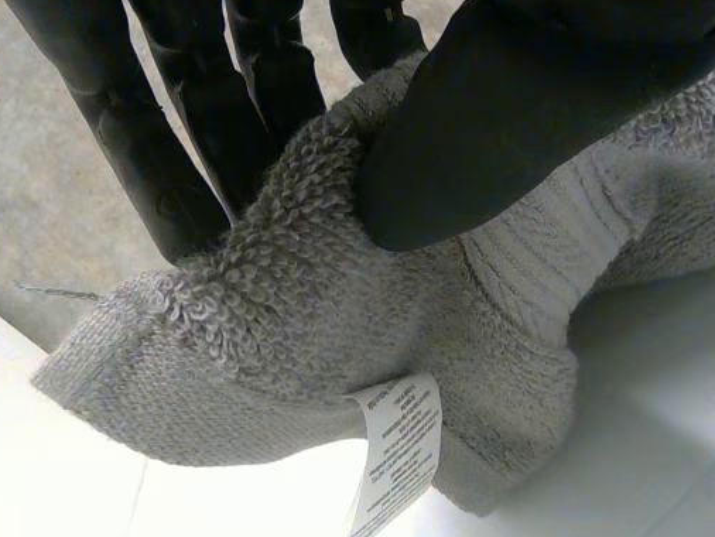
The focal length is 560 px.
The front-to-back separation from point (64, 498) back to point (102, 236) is 0.150 m.
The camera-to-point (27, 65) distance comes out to 0.571 m.
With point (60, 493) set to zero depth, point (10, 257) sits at 0.132 m.
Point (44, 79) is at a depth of 0.577 m.
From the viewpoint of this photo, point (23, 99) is 0.576 m away.
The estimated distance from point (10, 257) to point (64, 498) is 0.283 m.
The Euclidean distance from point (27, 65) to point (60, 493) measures 0.432 m.
